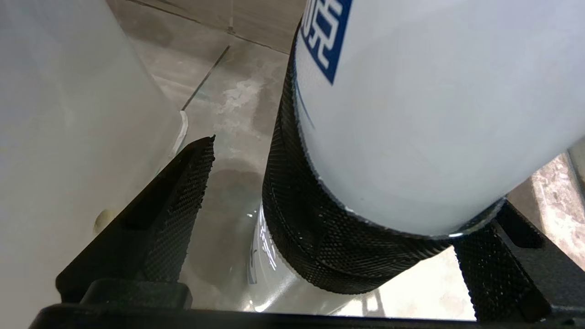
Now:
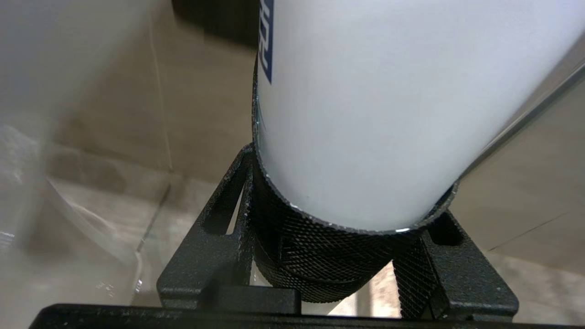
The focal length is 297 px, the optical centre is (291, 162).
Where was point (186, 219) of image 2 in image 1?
[249, 85]
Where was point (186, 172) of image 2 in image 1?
[251, 33]
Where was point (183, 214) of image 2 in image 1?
[244, 78]
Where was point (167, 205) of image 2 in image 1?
[223, 67]
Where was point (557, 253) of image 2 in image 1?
out of view
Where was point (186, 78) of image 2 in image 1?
out of view
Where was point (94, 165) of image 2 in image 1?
[134, 13]
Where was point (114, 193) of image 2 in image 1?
[156, 44]
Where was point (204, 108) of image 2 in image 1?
out of view
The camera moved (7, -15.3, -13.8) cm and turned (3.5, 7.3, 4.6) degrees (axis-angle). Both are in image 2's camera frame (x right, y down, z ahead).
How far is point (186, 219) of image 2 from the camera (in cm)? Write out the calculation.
Match in image 1: (249, 85)
Lens distortion: small
With the camera's turn undone = (249, 85) rotated by (-3.5, -7.3, -4.6) degrees = (205, 107)
Disparity in y = 107 - 219 = -112 px
Pixels from centre = 107 - 162 = -55 px
Depth = (focal length * move down - pixels from centre * move ahead) / disparity = (297 * (-15.3) - (-55) * (-13.8)) / (-112) = (-4544.1 - 759) / (-112) = -5303.1 / (-112) = 47.3 cm
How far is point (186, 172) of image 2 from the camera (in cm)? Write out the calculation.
Match in image 1: (251, 33)
Lens distortion: small
With the camera's turn undone = (251, 33) rotated by (-3.5, -7.3, -4.6) degrees = (203, 56)
Disparity in y = 56 - 172 = -116 px
Pixels from centre = 56 - 162 = -106 px
Depth = (focal length * move down - pixels from centre * move ahead) / disparity = (297 * (-15.3) - (-106) * (-13.8)) / (-116) = (-4544.1 - 1462.8) / (-116) = -6006.9 / (-116) = 51.8 cm
